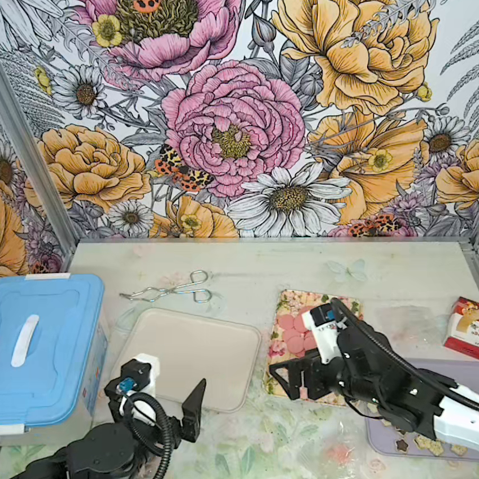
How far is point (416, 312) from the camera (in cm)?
107.7
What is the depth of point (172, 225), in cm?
125.6
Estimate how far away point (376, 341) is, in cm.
52.2
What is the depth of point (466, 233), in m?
1.27
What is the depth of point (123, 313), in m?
1.08
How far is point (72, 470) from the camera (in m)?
0.45
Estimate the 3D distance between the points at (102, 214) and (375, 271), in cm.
77.8
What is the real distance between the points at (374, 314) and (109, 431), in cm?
75.3
